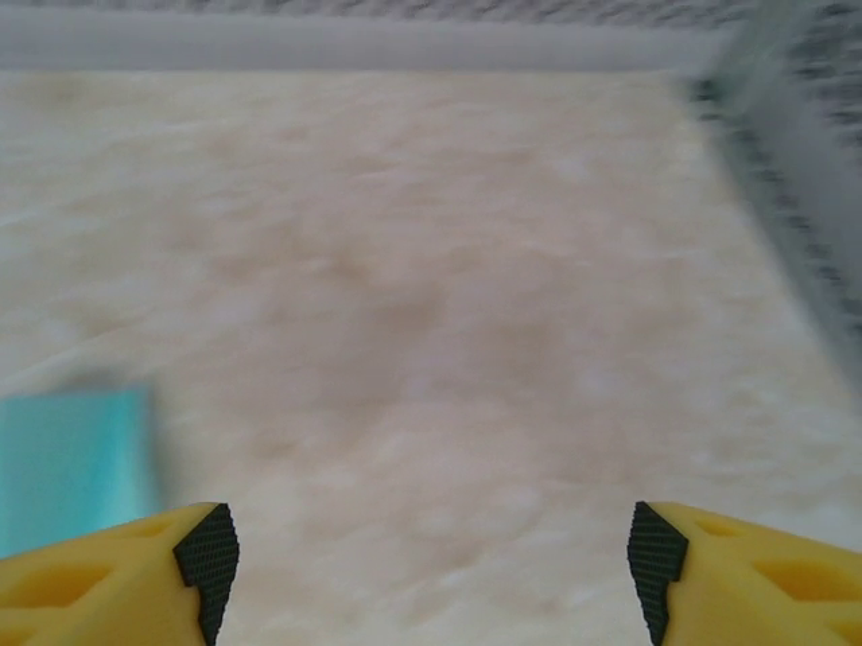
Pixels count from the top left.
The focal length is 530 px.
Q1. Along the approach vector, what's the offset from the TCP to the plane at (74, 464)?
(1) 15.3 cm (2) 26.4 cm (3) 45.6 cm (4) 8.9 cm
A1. 1

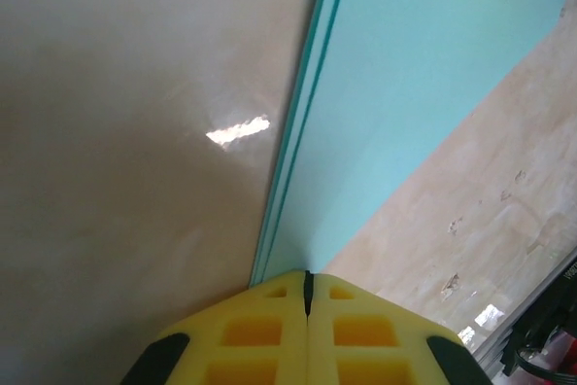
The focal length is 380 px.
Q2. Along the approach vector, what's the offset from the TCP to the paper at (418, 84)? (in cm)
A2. 2.0 cm

